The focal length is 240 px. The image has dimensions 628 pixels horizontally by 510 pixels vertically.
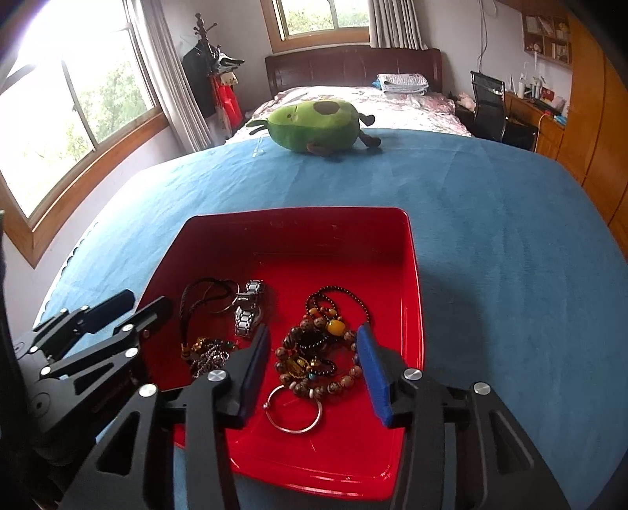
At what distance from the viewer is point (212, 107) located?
69.12 inches

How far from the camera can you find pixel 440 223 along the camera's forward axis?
280mm

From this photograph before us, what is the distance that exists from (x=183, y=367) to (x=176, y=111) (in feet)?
6.415

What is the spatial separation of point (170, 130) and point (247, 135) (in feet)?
2.253

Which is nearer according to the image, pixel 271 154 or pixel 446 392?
pixel 446 392

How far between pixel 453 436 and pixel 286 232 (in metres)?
0.262

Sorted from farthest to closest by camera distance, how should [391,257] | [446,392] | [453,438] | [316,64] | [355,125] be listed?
[316,64] → [355,125] → [391,257] → [453,438] → [446,392]

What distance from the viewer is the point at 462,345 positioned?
0.611 ft

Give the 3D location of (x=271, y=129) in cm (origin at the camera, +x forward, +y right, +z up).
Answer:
(42.5, -8.4, 27.8)

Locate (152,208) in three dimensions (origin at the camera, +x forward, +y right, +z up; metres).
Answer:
(0.457, -0.372, 0.137)

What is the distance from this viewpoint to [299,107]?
1.283ft

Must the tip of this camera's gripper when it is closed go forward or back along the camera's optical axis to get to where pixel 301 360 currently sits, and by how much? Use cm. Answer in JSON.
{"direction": "forward", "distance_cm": 6.8}

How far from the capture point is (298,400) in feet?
0.613

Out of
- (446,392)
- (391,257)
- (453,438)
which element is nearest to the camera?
(446,392)

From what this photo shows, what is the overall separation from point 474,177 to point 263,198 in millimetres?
364

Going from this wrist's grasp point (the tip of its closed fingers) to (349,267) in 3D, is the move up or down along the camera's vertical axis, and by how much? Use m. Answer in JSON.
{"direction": "up", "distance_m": 0.036}

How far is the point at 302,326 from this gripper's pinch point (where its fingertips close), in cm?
7.9

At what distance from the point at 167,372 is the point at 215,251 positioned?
6.46 inches

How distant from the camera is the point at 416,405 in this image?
0.196ft

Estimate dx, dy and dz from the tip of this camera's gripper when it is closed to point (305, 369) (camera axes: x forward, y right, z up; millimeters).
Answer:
(63, -7, -50)

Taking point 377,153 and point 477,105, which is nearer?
point 377,153

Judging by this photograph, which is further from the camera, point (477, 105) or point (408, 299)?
point (477, 105)

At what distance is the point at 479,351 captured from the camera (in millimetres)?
178

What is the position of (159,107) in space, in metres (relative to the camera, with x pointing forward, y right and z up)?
(1.353, -1.265, 1.318)

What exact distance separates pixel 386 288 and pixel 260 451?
0.655ft

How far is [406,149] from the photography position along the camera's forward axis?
0.411 metres

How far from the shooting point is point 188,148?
5.290ft
